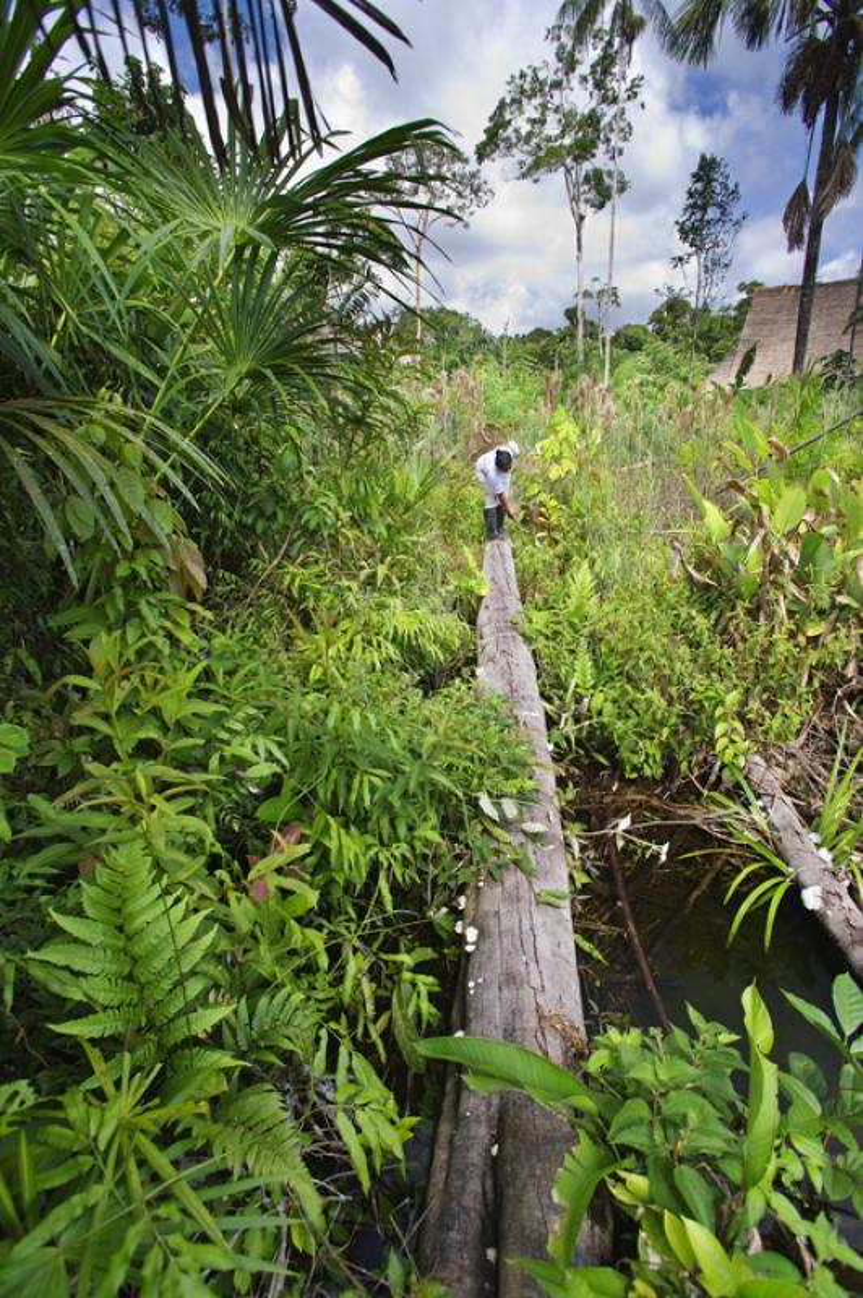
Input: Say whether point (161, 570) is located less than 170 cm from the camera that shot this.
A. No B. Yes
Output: A
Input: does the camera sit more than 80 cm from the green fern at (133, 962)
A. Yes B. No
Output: A
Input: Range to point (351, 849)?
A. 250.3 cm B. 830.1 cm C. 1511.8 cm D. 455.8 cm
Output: A
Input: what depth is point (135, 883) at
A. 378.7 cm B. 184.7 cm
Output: B
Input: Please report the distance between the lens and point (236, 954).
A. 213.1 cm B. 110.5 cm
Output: A
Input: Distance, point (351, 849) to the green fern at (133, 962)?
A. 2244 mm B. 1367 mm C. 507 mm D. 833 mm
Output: D
